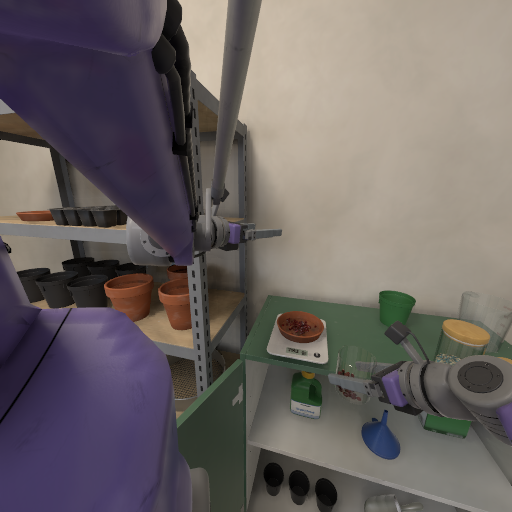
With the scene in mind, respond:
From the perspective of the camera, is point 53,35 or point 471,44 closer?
point 53,35

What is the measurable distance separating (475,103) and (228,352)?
1.354 metres

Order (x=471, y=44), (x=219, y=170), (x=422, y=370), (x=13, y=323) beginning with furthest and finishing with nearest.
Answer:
(x=471, y=44) → (x=422, y=370) → (x=219, y=170) → (x=13, y=323)

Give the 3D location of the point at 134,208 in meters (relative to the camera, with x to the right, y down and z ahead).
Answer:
(-0.058, -0.023, 0.104)

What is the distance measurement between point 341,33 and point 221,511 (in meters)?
1.513

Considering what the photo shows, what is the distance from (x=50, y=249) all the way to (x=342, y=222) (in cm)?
164.9

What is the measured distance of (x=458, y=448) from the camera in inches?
28.11

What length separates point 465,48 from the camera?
0.645 m

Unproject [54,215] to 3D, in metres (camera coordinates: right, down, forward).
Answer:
(-0.609, -0.122, 0.660)

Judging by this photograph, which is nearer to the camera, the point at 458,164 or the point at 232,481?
the point at 232,481

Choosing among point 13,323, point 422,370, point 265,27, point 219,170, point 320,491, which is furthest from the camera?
point 320,491

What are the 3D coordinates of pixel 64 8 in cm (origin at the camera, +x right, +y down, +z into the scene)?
(-1.7, -2.3, 2.0)

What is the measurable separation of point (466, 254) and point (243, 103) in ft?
3.237

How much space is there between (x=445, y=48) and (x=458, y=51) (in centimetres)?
3.7

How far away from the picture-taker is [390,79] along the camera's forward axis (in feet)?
2.321

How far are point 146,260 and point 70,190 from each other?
49.52 inches

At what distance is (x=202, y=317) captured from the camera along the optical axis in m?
0.610

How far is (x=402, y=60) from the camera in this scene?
68.8 centimetres

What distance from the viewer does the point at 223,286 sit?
3.512ft

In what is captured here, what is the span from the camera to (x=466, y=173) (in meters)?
0.719

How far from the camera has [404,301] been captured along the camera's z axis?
0.793 meters

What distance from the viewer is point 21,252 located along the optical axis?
139.5 cm

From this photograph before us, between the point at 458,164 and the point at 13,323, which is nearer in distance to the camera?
the point at 13,323
